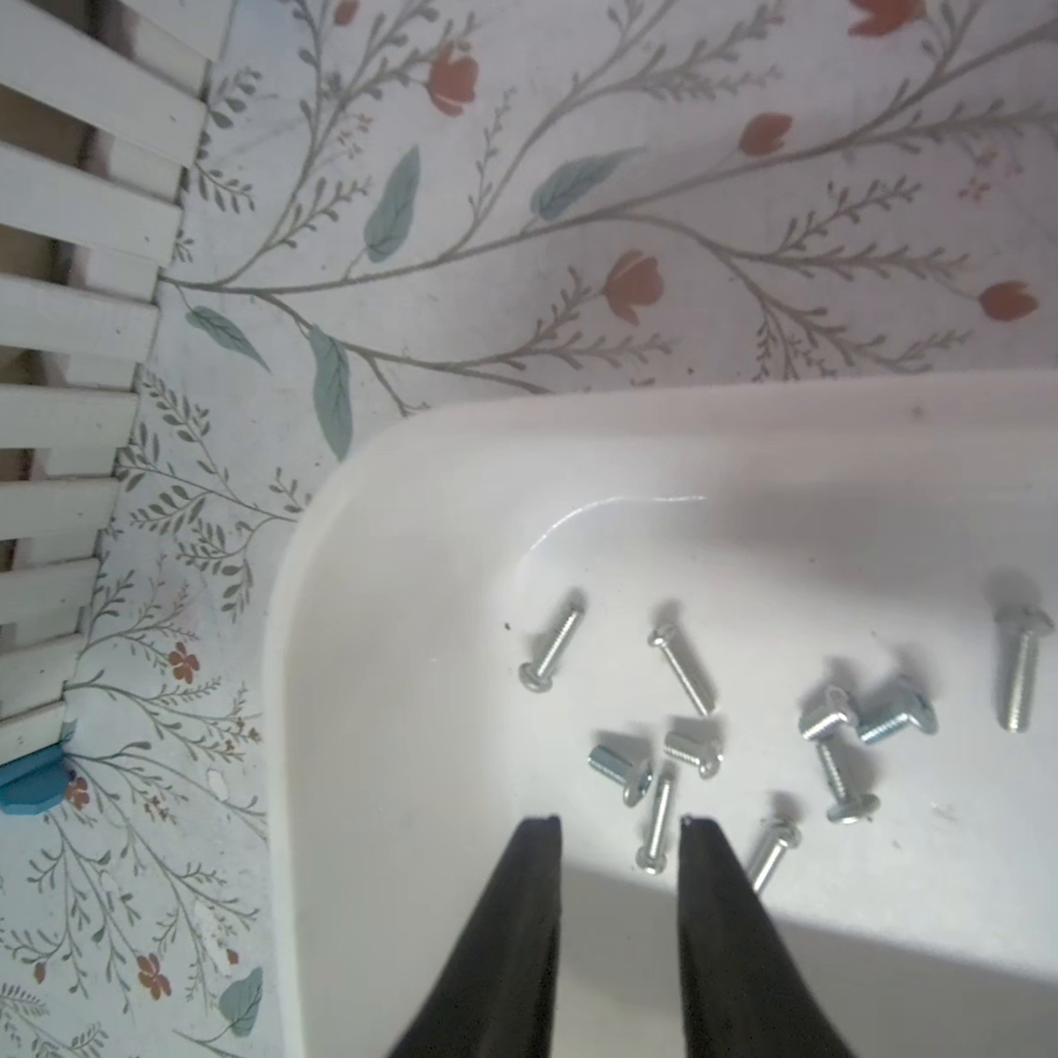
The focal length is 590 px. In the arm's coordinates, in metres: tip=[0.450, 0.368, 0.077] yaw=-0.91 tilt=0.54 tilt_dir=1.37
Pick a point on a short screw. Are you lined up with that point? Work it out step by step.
Short screw: at (666, 637)
Where the gripper would land: (703, 721)
Error right in the picture ≈ -0.009 m
Error up in the picture ≈ 0.020 m
Picture right, in the arm's axes = (cos(yaw), sin(yaw)) = (cos(-0.91), sin(-0.91)) = (0.614, -0.790)
Picture up, in the arm's axes = (-sin(yaw), cos(yaw)) = (0.790, 0.614)
Move = error right * picture right + error up * picture up = -0.009 * (0.614, -0.790) + 0.020 * (0.790, 0.614) = (0.010, 0.019) m
Goal = tip + move = (0.450, 0.368) + (0.010, 0.019) = (0.460, 0.387) m
Distance to move = sqrt(0.010^2 + 0.019^2) = 0.021 m
Lined up (within 0.02 m)? 0.021 >= 0.02, so no
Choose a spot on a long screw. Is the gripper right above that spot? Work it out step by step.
Long screw: at (538, 670)
Where the gripper would land: (703, 721)
Error right in the picture ≈ -0.044 m
Error up in the picture ≈ 0.008 m
Picture right, in the arm's axes = (cos(yaw), sin(yaw)) = (cos(-0.91), sin(-0.91)) = (0.614, -0.790)
Picture up, in the arm's axes = (-sin(yaw), cos(yaw)) = (0.790, 0.614)
Move = error right * picture right + error up * picture up = -0.044 * (0.614, -0.790) + 0.008 * (0.790, 0.614) = (-0.021, 0.040) m
Goal = tip + move = (0.450, 0.368) + (-0.021, 0.040) = (0.429, 0.408) m
Distance to move = sqrt((-0.021)^2 + 0.040^2) = 0.045 m
Lined up (within 0.02 m)? 0.045 >= 0.02, so no
